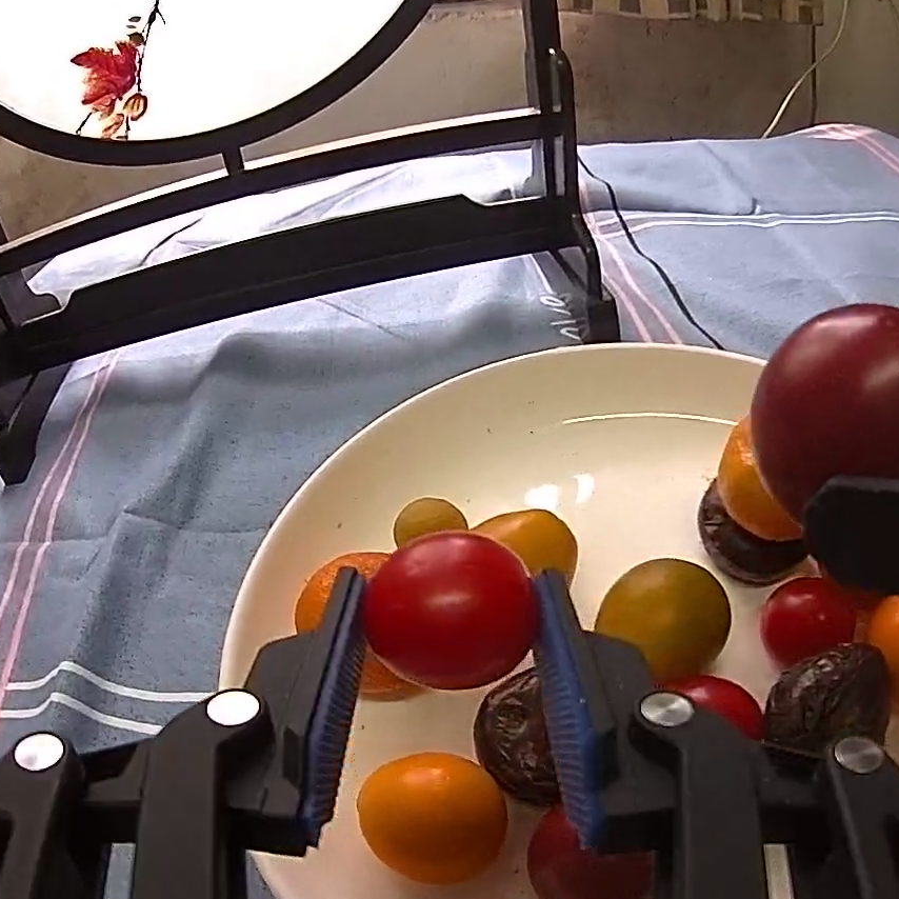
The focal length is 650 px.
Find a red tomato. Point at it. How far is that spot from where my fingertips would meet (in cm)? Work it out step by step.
Where the fingertips would meet: at (445, 596), depth ≈ 13.1 cm
Red tomato: at (446, 607), depth ≈ 10.3 cm
Forward = object depth - fingertip depth = 10.3 - 13.1 = -2.8 cm
Right of the fingertips ≈ 0.0 cm
Down from the fingertips ≈ -0.5 cm
Straight-line distance = √(forward² + right² + down²) = √((-2.8)² + 0.0² + (-0.5)²) = 2.8 cm
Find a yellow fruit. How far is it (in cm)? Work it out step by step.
Location: (535, 536)
Edges: (503, 514), (575, 568)
Size in the image = √((575 - 503)² + (568 - 514)²) = 90 px
Actual size ≈ 2.8 cm
Distance = focal length · actual size / size in the image = 650 · 2.8 / 90 = 20.2 cm
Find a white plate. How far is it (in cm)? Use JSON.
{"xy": [611, 436], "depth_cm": 25.4}
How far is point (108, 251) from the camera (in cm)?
50.3
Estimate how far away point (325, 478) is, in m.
0.23
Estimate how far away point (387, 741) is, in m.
0.18
